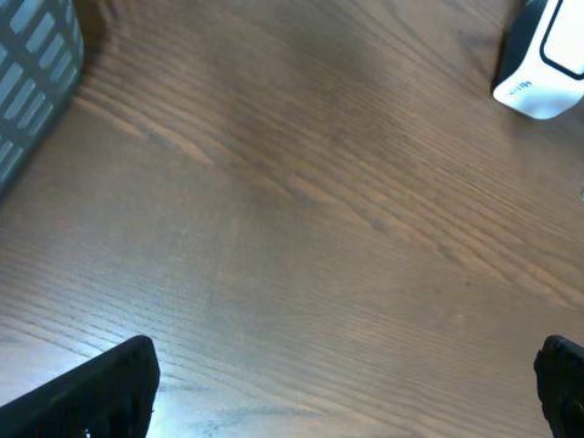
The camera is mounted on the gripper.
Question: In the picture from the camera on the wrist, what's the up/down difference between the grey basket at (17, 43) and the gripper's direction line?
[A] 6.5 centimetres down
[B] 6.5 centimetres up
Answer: [B]

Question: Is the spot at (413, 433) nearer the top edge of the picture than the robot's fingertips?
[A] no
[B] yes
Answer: [A]

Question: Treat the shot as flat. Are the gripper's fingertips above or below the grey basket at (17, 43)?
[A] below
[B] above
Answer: [A]

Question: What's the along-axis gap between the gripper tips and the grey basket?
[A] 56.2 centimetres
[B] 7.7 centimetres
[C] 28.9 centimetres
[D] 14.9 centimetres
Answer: [D]

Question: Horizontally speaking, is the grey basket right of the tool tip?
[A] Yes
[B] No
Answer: [B]

